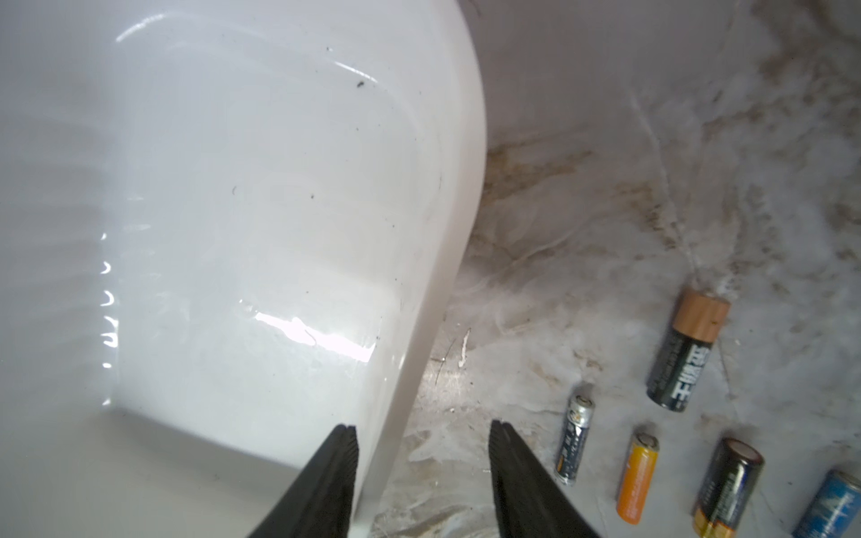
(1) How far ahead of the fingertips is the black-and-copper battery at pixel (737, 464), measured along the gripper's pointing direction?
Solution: 0.9 inches.
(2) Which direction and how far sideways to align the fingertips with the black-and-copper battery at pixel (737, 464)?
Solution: Right by 5.5 inches.
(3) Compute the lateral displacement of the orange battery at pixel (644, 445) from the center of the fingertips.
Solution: Right by 4.0 inches.
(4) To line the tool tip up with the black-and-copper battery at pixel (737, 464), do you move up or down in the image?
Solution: Down.
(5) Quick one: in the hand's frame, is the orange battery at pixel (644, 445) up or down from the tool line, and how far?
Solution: Down by 1.8 inches.
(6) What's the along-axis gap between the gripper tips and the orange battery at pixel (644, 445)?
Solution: 1.2 inches.
